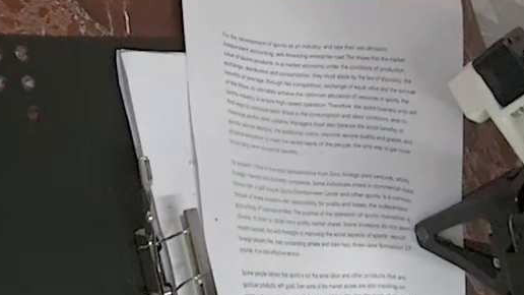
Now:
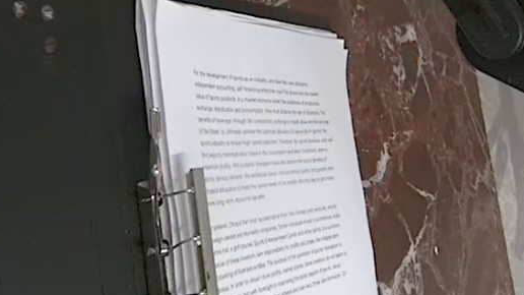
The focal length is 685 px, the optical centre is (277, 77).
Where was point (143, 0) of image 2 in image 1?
[123, 56]
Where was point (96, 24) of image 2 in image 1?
[78, 86]
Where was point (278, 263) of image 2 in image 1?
[294, 292]
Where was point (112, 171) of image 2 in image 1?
[108, 223]
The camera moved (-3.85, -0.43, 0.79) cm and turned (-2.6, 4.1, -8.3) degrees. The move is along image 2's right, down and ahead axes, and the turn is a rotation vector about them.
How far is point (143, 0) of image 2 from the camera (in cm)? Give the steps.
Match in image 1: (123, 56)
Lens distortion: small
Without the rotation = (123, 56) rotated by (2.6, -4.1, 8.3) degrees = (77, -2)
Shift in x = 77 − 143 = -66 px
Pixels from centre = 77 − 277 = -200 px
Depth = (focal length × move right − pixels from centre × move ahead) ÷ shift = (685 × (-3.85) − (-200) × 0.79) ÷ (-66) = (-2637.25 − (-158)) ÷ (-66) = -2479.25 ÷ (-66) = 37.6 cm
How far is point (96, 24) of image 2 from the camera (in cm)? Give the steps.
Match in image 1: (78, 86)
Lens distortion: small
Without the rotation = (78, 86) rotated by (2.6, -4.1, 8.3) degrees = (27, 22)
Shift in x = 27 − 96 = -69 px
Pixels from centre = 27 − 277 = -250 px
Depth = (focal length × move right − pixels from centre × move ahead) ÷ shift = (685 × (-3.85) − (-250) × 0.79) ÷ (-69) = (-2637.25 − (-197.5)) ÷ (-69) = -2439.75 ÷ (-69) = 35.4 cm
